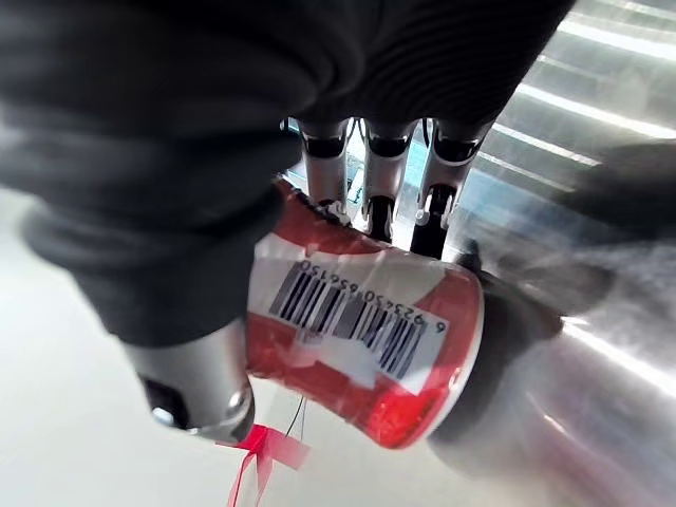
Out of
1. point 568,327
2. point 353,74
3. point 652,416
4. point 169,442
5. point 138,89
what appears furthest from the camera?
point 169,442

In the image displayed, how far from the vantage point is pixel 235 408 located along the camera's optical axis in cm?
9.0

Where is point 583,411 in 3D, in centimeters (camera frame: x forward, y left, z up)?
(15.3, -12.1, -7.0)

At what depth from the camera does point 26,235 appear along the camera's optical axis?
56mm

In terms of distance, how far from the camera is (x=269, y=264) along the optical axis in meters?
0.139

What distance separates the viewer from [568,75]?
15.7 centimetres

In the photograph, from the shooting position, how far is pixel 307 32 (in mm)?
50

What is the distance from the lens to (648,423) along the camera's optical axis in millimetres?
134

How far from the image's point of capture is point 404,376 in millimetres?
139

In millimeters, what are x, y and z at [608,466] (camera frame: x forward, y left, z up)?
(141, -125, -90)

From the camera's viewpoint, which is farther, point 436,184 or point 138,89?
point 436,184

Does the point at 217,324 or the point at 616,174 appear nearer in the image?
the point at 217,324

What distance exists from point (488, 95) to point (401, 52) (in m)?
0.028

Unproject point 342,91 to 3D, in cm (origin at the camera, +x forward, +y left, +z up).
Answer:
(6.7, -0.3, 3.6)

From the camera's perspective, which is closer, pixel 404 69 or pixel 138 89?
pixel 138 89

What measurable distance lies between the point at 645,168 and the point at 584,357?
93mm

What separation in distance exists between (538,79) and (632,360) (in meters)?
0.145

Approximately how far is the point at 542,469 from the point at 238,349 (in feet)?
0.565

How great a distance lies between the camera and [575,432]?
0.154 meters

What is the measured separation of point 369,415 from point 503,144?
0.173m

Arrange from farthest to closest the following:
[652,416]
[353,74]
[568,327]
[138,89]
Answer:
[568,327]
[652,416]
[353,74]
[138,89]

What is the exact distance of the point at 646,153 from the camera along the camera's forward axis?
144mm

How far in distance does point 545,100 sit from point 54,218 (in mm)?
213
